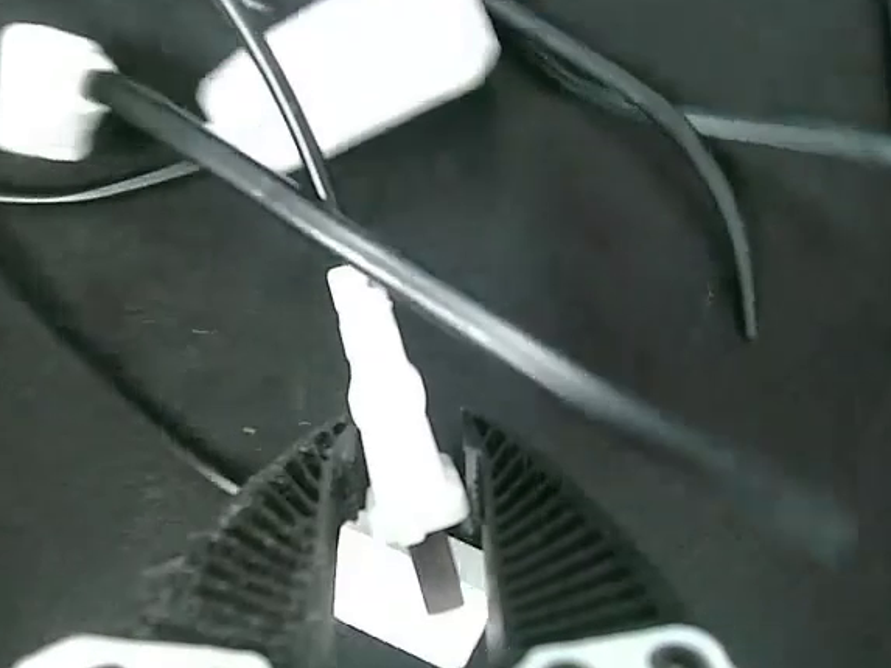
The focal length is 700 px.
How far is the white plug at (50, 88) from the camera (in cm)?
13.6
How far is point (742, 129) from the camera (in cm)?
15.9
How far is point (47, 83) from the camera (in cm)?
13.3
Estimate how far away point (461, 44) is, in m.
0.13
